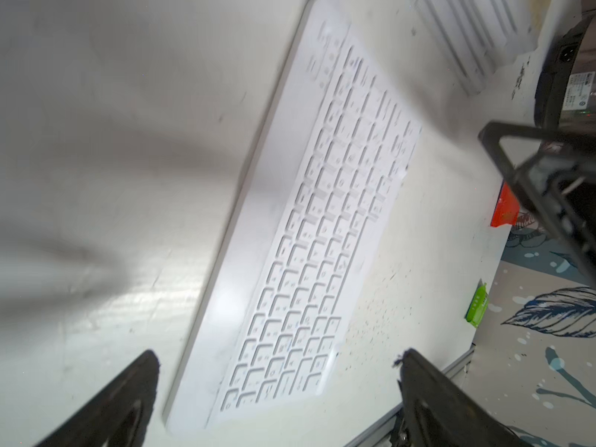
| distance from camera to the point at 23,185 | 7.9 cm. |
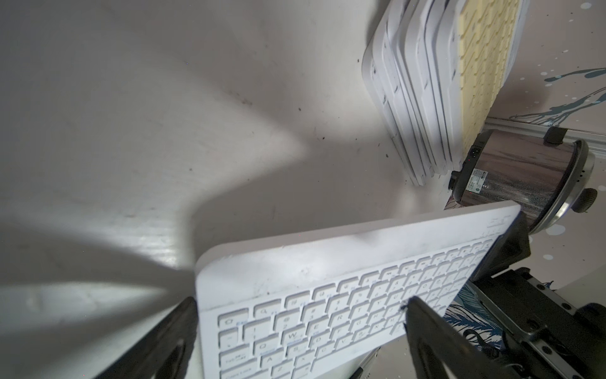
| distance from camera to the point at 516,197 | 43.9 cm. |
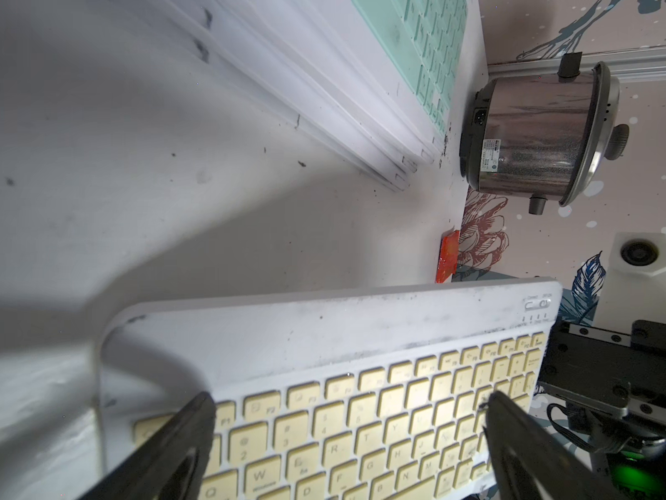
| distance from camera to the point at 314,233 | 16.7 cm. |
